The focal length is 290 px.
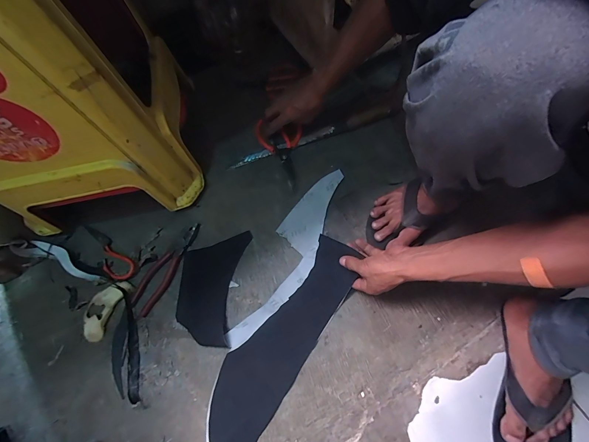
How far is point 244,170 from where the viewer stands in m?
0.628

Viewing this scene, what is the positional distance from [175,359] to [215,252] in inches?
7.96

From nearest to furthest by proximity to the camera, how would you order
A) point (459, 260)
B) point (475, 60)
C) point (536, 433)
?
point (475, 60), point (459, 260), point (536, 433)

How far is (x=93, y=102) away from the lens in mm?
368

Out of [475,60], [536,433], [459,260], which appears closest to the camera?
[475,60]

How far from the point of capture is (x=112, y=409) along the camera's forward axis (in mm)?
489

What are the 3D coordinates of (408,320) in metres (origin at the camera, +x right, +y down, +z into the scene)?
(0.211, 0.185, 0.530)

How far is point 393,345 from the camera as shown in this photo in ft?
1.696

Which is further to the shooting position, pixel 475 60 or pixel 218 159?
pixel 218 159

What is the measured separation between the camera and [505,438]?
0.442 m

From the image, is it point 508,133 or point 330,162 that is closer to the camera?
point 508,133

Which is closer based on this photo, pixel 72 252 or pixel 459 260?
pixel 459 260

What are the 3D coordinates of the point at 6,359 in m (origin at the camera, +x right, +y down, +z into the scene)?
(-0.525, 0.253, 0.522)

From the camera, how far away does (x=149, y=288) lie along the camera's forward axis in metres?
0.554

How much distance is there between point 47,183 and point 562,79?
0.617 meters

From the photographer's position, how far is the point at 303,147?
0.640 m

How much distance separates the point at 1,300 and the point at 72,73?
496 mm

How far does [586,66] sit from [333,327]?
469 mm

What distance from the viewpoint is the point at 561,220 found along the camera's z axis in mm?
330

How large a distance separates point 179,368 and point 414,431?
41.0cm

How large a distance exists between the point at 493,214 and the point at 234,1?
2.266ft

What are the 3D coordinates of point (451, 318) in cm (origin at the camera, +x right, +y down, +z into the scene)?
(29.0, 18.1, 53.0)

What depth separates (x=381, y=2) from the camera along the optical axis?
1.410 ft
